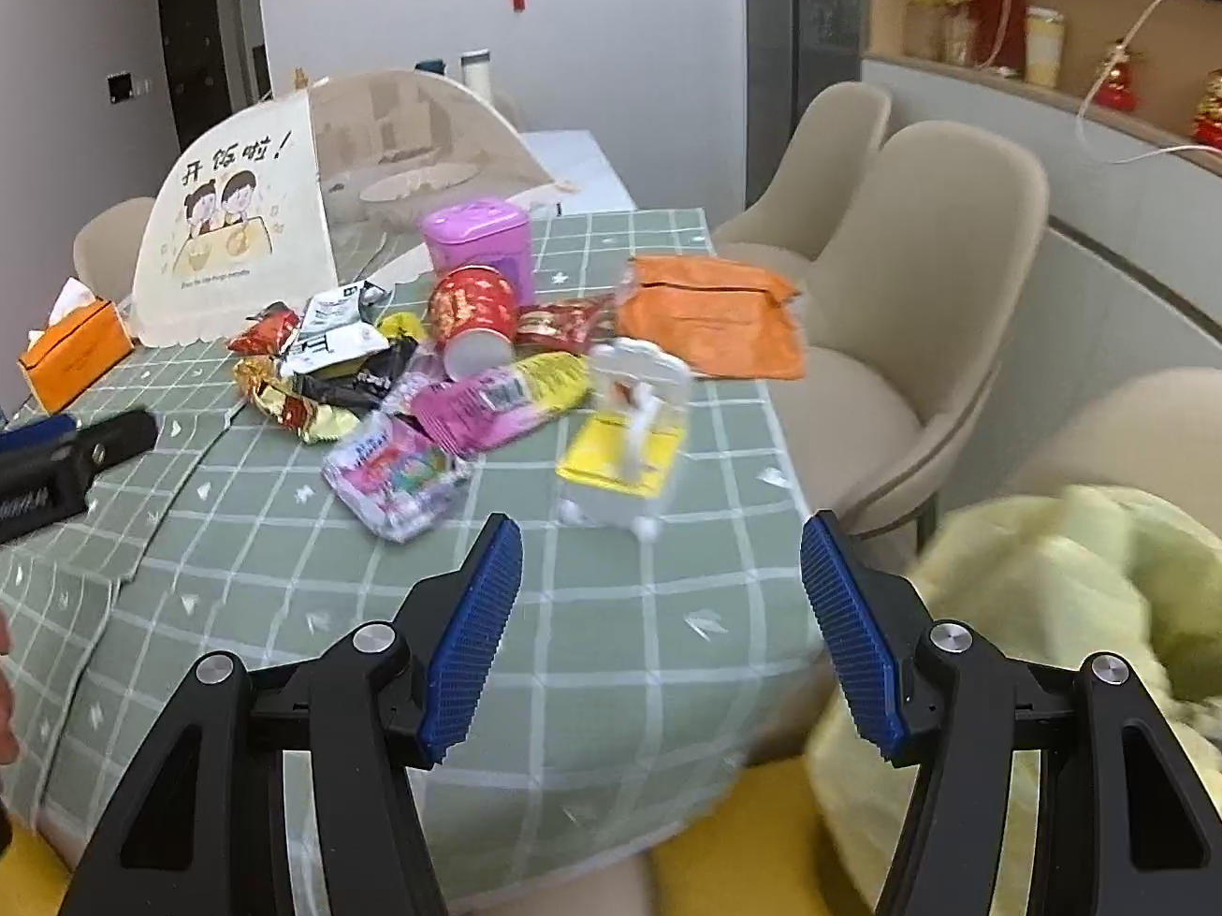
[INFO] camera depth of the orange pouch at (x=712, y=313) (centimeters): 42.9
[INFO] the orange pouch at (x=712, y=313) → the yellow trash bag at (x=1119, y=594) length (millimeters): 330
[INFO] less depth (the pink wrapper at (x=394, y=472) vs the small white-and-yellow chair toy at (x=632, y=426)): small white-and-yellow chair toy
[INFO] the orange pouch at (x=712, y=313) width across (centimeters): 13.9
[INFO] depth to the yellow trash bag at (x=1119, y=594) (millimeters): 167
